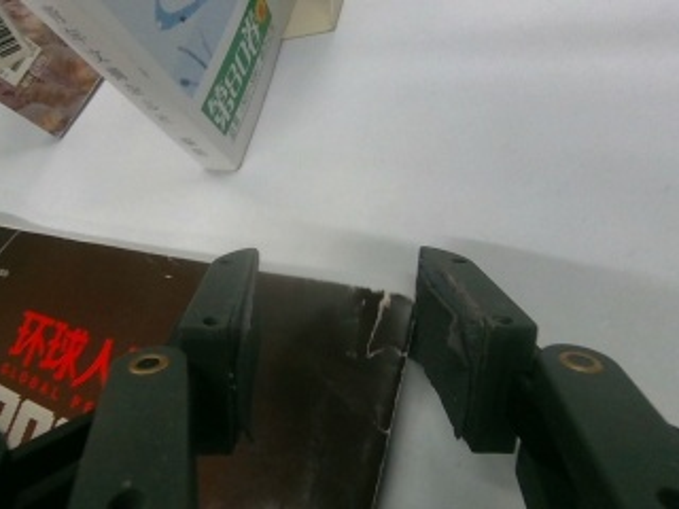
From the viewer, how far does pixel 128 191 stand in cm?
16.7

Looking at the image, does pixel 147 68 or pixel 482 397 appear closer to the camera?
pixel 482 397

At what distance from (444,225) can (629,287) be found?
4.0 centimetres

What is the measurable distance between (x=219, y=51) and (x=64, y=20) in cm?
4.6

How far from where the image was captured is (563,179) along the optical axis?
112 mm

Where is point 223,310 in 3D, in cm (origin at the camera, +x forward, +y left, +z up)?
(7.5, 1.9, -0.9)

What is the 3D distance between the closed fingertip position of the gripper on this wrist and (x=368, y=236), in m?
0.019

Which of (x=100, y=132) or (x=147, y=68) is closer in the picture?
(x=147, y=68)

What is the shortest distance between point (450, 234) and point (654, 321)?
0.044 metres

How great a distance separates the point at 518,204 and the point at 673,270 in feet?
0.106

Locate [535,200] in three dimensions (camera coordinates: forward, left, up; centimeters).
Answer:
(11.2, -4.6, 1.3)

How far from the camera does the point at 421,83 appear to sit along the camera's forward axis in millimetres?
135

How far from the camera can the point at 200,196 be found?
0.500 ft

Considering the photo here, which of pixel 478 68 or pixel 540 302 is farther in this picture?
pixel 478 68

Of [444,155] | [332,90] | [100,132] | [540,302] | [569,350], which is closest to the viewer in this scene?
[569,350]

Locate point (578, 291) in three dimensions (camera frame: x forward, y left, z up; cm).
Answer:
(10.3, -5.0, -0.8)

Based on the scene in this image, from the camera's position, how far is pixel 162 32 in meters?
0.110

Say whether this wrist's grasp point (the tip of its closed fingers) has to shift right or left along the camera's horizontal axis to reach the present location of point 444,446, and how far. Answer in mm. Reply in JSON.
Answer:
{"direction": "right", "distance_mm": 24}

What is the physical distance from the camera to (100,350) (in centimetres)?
13.3

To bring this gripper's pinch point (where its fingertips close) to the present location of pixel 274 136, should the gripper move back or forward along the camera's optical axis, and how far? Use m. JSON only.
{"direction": "forward", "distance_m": 0.036}

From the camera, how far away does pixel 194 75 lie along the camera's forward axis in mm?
123

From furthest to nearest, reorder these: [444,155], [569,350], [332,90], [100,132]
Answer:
[100,132] > [332,90] > [444,155] > [569,350]

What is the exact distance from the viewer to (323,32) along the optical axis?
15.6 cm

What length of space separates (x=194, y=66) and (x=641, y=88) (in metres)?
0.110

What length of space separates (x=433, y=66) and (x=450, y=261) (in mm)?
72

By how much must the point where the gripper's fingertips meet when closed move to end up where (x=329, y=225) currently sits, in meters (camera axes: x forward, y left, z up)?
(0.017, 0.001, 0.015)

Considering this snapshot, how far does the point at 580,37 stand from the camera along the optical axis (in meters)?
0.123
